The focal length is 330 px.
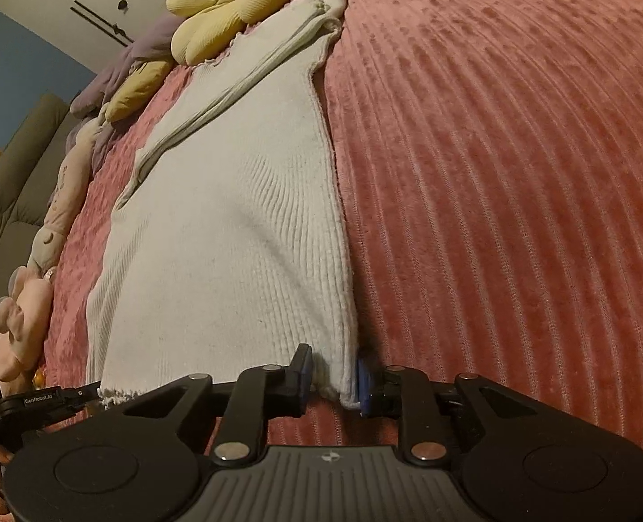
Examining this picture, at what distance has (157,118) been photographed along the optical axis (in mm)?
642

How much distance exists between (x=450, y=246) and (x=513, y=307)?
3.8 cm

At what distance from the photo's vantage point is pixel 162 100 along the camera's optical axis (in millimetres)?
721

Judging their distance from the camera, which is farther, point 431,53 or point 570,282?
point 431,53

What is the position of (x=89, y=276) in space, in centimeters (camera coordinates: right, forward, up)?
(-42.8, 50.7, -2.5)

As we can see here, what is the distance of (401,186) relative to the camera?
0.160 m

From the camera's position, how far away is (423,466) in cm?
5.1

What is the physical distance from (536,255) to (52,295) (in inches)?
41.70

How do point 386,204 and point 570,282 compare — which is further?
point 386,204

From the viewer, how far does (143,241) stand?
0.335m

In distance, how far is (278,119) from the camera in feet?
0.825

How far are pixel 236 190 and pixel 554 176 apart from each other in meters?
0.212

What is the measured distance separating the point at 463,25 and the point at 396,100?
82 mm

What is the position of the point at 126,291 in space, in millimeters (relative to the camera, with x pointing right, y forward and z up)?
(-215, 321, -31)

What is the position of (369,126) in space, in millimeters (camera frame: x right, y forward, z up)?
(28, 188, 81)

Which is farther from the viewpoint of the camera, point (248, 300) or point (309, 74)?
point (309, 74)

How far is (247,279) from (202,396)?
0.133m

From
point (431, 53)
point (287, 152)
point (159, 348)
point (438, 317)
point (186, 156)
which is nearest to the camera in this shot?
point (438, 317)

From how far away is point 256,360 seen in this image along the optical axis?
6.62 inches

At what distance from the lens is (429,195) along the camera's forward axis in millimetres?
149

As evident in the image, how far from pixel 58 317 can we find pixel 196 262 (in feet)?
2.152

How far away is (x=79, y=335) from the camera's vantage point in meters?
0.436

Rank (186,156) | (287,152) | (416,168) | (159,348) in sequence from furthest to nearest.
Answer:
(186,156) → (159,348) → (287,152) → (416,168)
